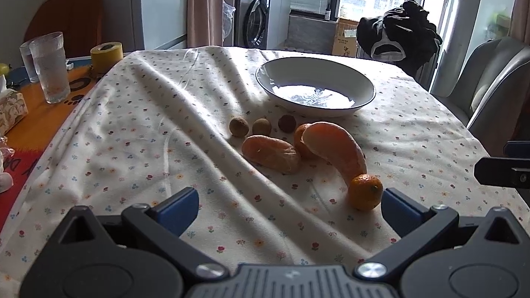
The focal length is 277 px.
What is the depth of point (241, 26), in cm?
185.0
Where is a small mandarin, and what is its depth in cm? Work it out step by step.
Pixel: (365, 191)
Edge pixels: (360, 210), (369, 174)
Size in the image = sqrt((369 - 360)^2 + (210 - 174)^2) = 37 px
Real size: about 3.9 cm
Depth = focal length * real size / size in the image = 277 * 3.9 / 37 = 29.2 cm
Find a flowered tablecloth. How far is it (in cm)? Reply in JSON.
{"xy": [153, 136], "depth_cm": 35.2}
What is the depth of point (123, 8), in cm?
91.9
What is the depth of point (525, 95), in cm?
99.5
